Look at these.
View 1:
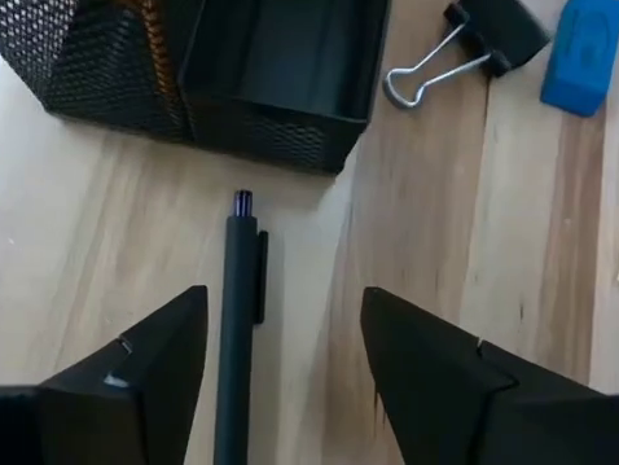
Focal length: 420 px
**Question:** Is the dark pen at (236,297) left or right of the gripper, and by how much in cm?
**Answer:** 1.6 to the left

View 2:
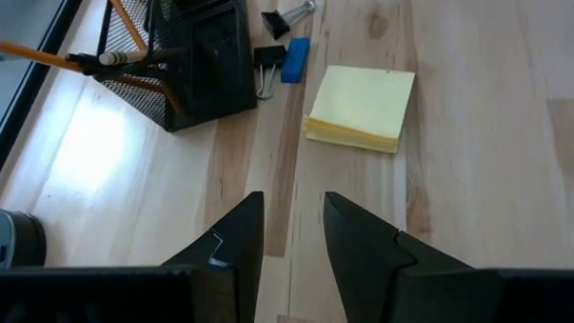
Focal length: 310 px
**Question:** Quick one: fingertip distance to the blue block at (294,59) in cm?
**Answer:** 22.6

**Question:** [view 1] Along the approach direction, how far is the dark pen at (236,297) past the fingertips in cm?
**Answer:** 1.9

